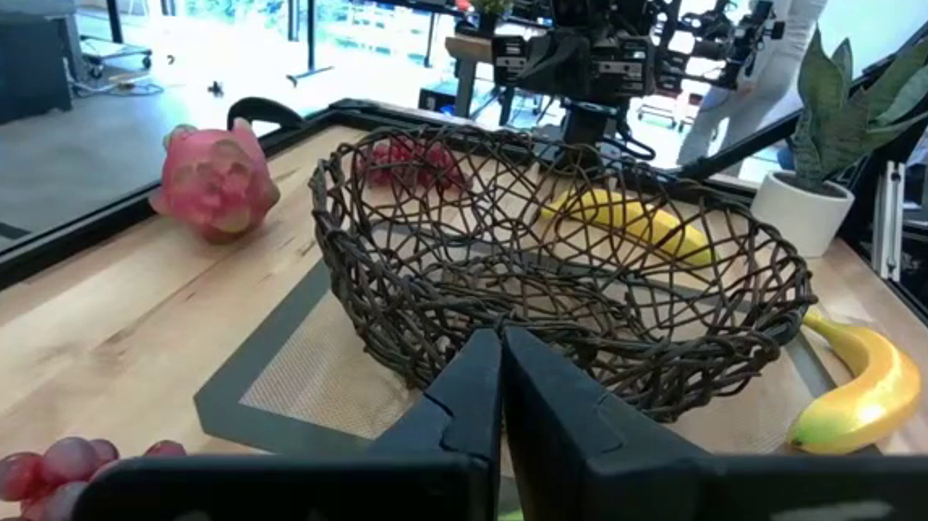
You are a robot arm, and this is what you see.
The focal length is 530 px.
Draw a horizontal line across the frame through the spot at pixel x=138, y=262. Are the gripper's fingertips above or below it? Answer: Below
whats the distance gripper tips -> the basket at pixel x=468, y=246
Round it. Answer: Around 0.39 metres
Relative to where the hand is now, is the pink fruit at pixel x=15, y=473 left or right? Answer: Left
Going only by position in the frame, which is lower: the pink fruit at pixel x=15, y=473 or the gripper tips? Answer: The pink fruit at pixel x=15, y=473
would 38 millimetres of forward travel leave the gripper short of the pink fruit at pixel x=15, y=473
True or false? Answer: True
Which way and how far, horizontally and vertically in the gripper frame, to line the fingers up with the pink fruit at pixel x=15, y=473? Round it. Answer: Left: 0.18 metres / down: 0.09 metres
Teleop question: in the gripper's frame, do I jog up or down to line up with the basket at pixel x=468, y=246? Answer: Down
